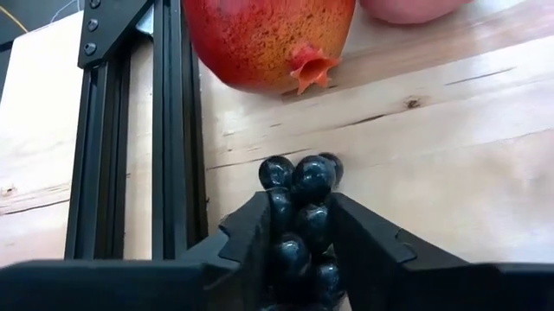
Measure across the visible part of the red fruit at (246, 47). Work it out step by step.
Real size ≈ 6.4 cm
Edge pixels: (194, 47), (343, 47)
Size in pixels = 343 − 194 = 149 px
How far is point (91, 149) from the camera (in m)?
0.166
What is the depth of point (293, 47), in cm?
10.9
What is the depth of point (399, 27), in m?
0.150
